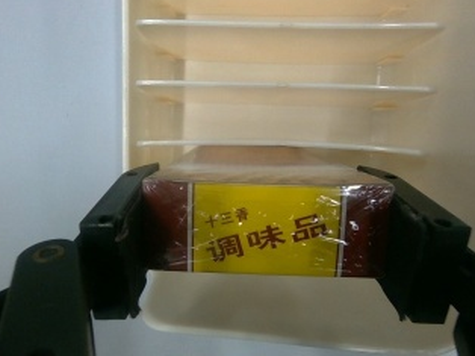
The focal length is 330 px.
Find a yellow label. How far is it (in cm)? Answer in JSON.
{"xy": [265, 229], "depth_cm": 6.7}
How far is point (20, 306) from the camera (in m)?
0.052
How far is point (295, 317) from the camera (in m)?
0.125
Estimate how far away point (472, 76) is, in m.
0.115
